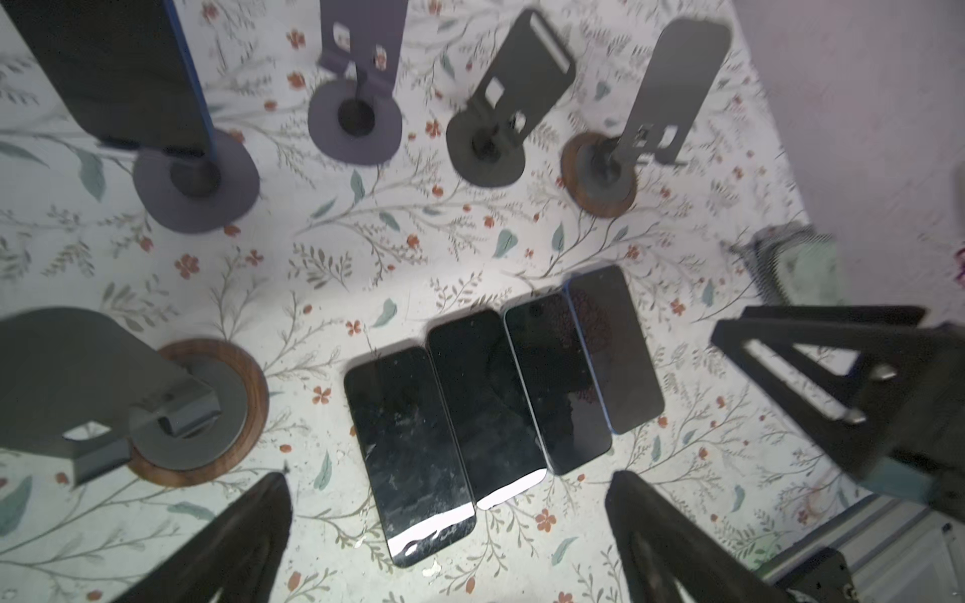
Input: If the gripper's fingertips can travel only 0.6 m, is the grey phone stand @ x=531, y=74 within reach? Write 1 for yes and 0 for no.
Output: 1
Input: gripper needs to line up with the black phone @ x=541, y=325 — move left or right?
Output: right
Input: On screen, must the grey phone stand @ x=531, y=74 move down or up to reach the black phone?
Output: down
